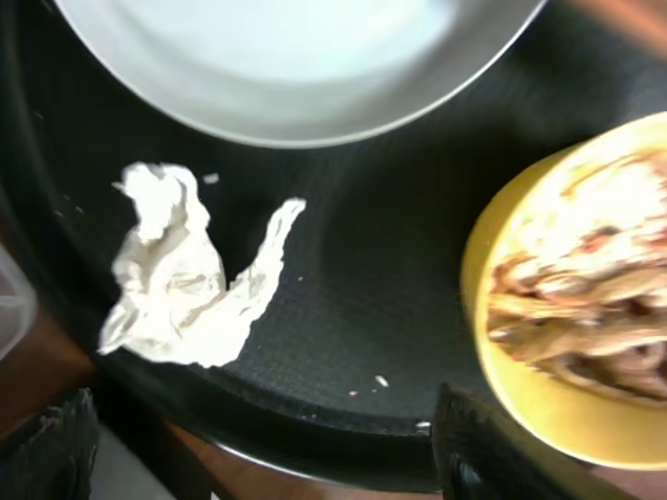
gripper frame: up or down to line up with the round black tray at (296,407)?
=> Down.
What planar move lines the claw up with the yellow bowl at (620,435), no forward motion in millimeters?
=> 128 millimetres right and 58 millimetres down.
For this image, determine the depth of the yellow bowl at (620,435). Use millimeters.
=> 161 millimetres.
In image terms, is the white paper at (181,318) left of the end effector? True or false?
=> True.
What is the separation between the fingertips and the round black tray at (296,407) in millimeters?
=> 121 millimetres.
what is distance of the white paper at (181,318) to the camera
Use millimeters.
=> 158 millimetres.
